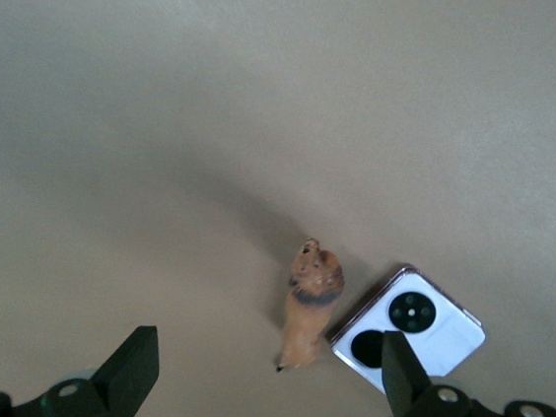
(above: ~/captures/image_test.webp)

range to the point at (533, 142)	0.235m.
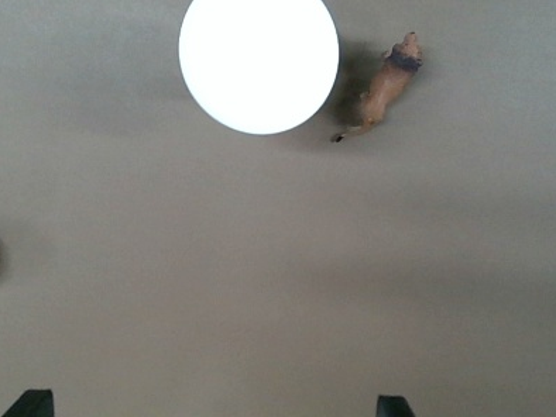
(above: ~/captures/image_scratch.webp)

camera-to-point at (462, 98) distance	0.613m.
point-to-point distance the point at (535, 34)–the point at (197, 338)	0.518m.
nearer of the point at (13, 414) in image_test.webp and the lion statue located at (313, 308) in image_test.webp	The point at (13, 414) in image_test.webp.
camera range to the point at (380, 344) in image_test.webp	0.260m.
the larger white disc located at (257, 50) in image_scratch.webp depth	0.389m.
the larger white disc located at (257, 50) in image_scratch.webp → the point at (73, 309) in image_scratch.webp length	0.441m.
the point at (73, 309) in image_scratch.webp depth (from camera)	0.670m.
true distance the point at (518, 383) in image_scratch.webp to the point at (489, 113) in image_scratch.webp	0.335m.
